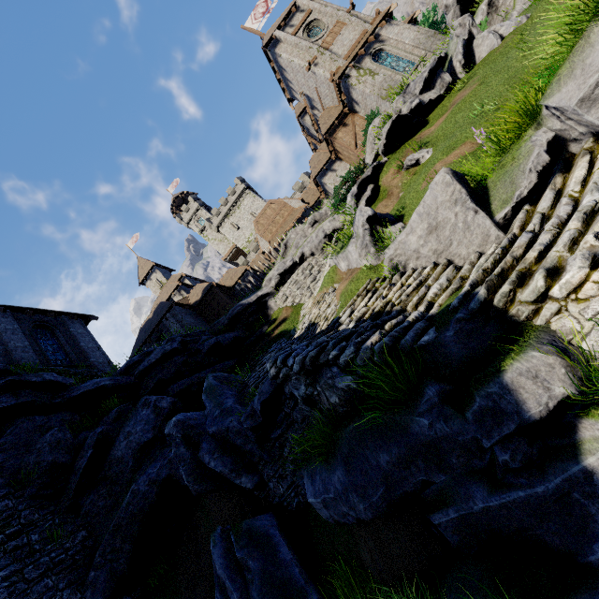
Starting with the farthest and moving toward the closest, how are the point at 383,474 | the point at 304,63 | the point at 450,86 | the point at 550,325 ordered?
the point at 304,63 > the point at 450,86 > the point at 383,474 > the point at 550,325

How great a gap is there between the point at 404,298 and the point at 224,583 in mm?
7570

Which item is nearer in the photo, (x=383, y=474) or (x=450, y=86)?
(x=383, y=474)

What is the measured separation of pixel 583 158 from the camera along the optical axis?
15.5 feet

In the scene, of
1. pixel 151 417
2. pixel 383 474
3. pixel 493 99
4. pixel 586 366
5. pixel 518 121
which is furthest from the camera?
pixel 151 417

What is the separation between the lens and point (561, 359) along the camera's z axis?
9.16 feet

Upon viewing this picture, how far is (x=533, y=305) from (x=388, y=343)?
1780 millimetres

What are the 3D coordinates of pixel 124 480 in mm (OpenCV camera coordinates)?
(-6834, 7091, 11727)

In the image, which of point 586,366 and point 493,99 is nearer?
point 586,366

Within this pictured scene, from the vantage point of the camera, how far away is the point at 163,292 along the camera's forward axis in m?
36.9

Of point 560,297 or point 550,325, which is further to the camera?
point 550,325

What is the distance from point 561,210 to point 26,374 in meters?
19.1

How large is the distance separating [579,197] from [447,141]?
7.25m

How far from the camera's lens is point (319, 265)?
66.1 ft

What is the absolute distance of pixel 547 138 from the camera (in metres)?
5.03

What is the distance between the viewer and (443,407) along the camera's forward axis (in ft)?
10.9

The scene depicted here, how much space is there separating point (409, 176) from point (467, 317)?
9.72 m

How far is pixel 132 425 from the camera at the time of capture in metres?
12.8

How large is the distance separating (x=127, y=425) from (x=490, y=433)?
14182 mm

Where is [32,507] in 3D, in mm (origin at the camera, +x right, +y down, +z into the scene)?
(-9438, 7355, 10578)

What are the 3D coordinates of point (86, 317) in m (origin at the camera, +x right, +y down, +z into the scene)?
(-15.72, 1.35, 22.11)

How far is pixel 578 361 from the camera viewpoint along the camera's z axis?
9.34ft

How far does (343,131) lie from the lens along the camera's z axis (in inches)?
1074
